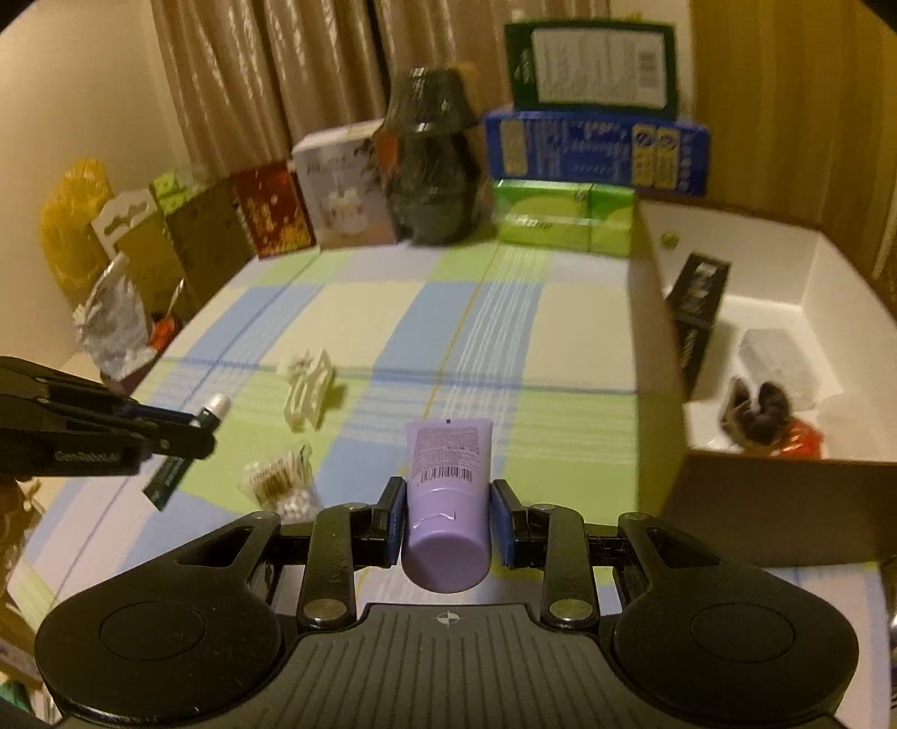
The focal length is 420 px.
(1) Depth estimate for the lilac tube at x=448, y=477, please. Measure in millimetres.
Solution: about 129 mm
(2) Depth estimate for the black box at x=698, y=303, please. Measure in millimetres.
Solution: about 281 mm
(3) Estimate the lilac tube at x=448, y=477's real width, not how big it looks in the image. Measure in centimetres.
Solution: about 2.5 cm
